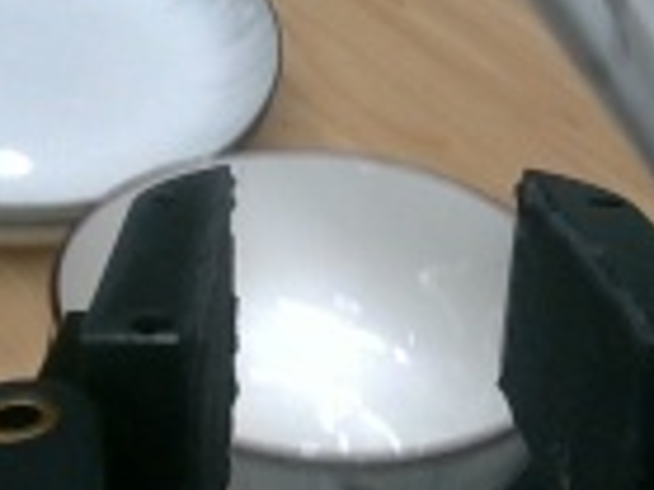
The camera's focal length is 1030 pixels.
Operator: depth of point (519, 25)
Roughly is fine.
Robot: 0.47m
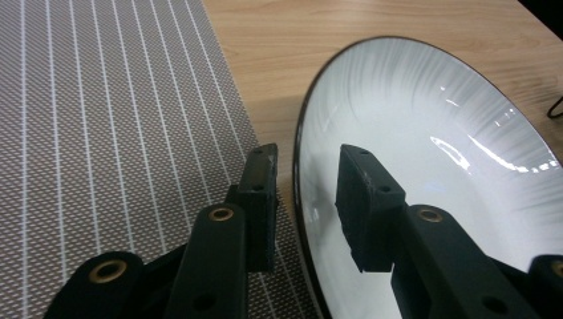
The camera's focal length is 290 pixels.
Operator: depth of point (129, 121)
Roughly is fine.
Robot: 0.16m
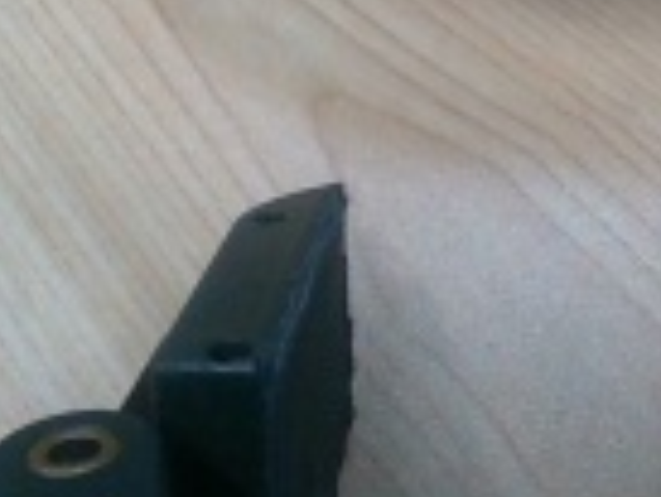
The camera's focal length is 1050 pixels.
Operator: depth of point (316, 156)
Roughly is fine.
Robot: 0.13m
